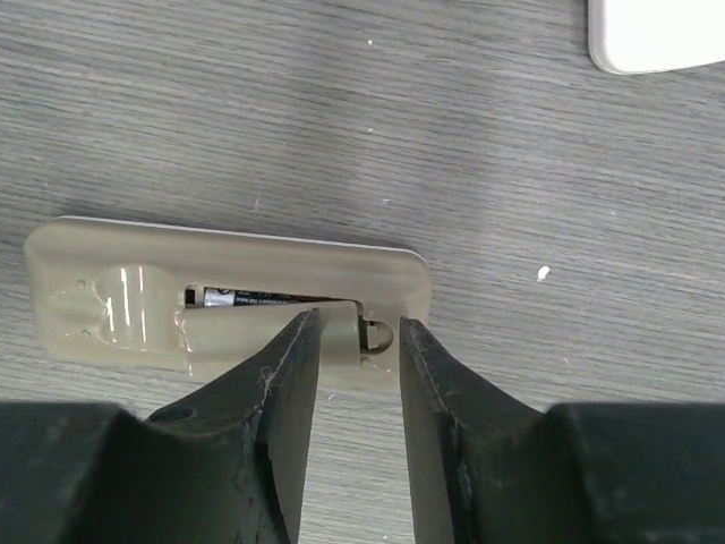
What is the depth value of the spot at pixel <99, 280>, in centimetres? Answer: 15.4 cm
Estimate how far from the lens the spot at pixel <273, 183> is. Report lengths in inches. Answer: 6.4 in
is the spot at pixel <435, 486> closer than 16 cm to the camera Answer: yes
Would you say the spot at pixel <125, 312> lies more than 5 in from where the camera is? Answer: yes
